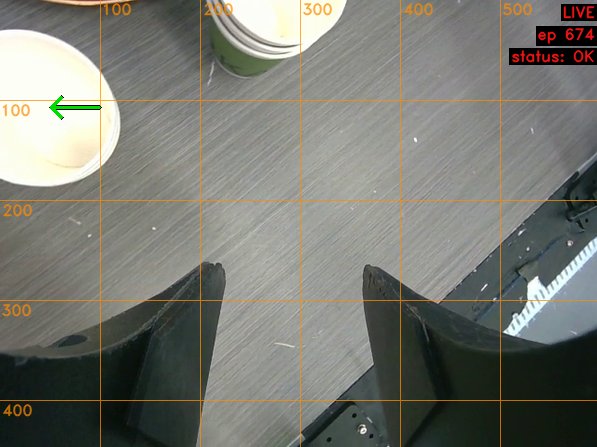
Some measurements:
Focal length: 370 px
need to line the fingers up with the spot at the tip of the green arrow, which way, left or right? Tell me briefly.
Left for the spot at the tip of the green arrow.
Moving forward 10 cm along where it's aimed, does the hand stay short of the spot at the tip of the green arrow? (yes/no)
yes
